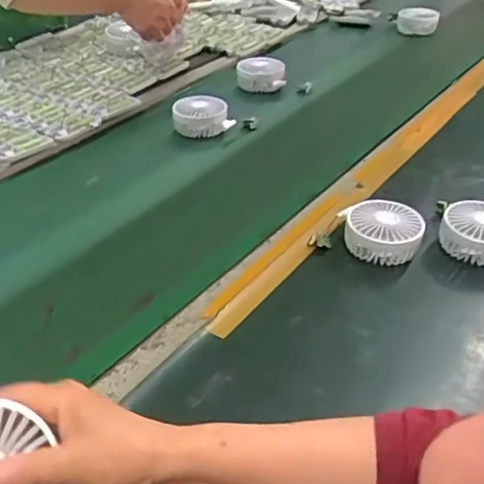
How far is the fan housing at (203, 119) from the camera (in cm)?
101.4
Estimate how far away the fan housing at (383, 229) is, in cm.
74.3
